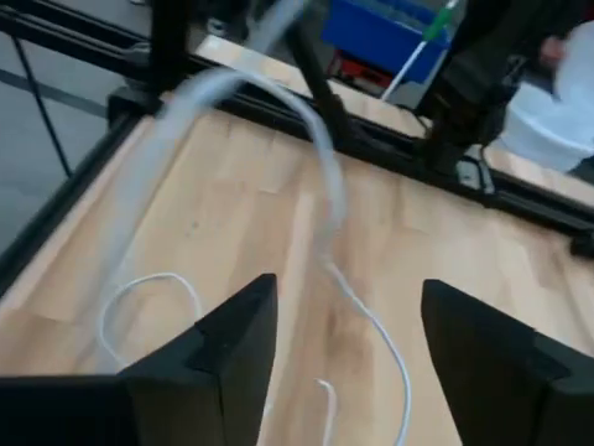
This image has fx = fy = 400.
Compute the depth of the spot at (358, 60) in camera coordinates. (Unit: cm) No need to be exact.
About 181 cm
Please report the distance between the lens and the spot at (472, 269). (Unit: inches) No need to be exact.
About 17 in
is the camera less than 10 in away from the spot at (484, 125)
Nope
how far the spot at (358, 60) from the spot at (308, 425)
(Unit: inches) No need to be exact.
About 70 in
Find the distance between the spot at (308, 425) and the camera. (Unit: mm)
About 278 mm
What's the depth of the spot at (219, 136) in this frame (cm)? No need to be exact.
About 46 cm
